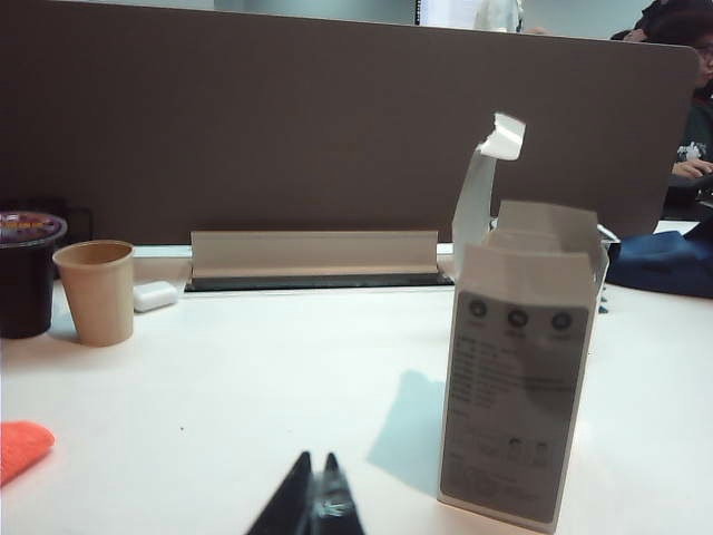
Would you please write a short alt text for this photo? Opened box and cups on a white table
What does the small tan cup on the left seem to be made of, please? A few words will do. Paper or thin card
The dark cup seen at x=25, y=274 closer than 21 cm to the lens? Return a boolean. False
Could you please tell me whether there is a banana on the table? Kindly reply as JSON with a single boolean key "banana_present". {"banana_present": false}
